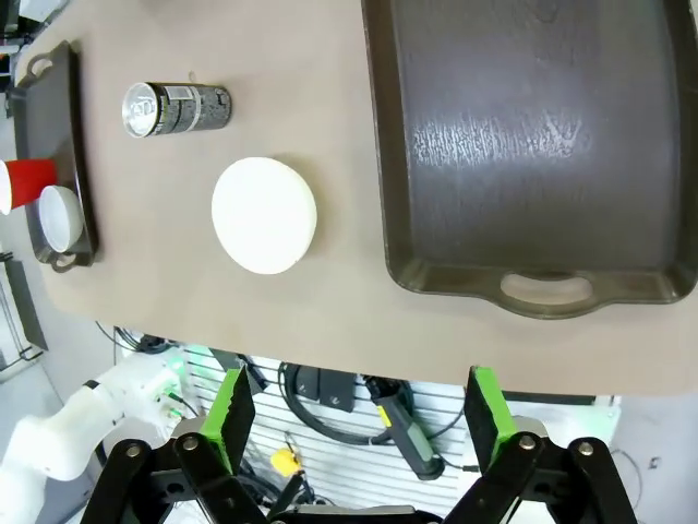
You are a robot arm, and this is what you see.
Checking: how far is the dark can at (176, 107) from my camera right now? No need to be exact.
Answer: about 31 cm
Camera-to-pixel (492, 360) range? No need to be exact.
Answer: about 38 cm
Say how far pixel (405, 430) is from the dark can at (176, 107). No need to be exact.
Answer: about 53 cm
